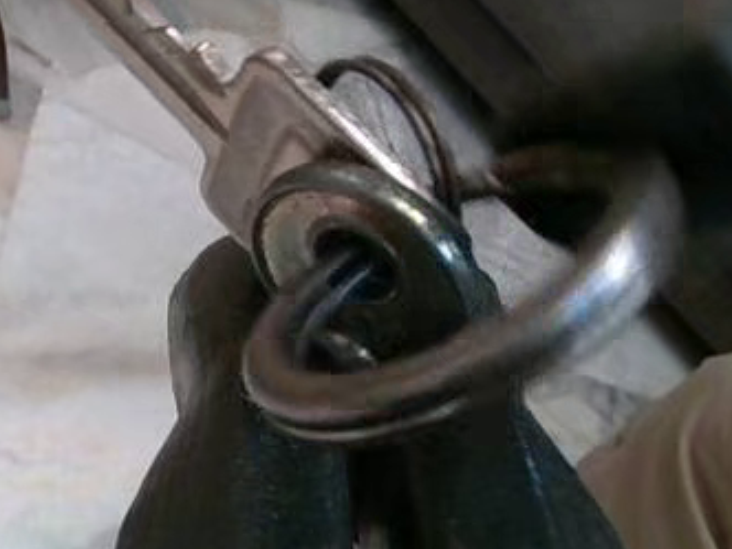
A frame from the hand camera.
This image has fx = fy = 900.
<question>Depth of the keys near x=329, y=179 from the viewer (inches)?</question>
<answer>2.9</answer>
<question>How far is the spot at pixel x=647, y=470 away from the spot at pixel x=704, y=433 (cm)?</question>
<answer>4.8</answer>
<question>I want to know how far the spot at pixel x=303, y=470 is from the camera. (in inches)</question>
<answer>2.5</answer>
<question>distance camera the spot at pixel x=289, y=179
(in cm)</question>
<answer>7.5</answer>
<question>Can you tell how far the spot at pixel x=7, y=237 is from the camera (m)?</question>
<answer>1.033</answer>
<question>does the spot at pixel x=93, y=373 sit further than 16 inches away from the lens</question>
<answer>Yep.</answer>
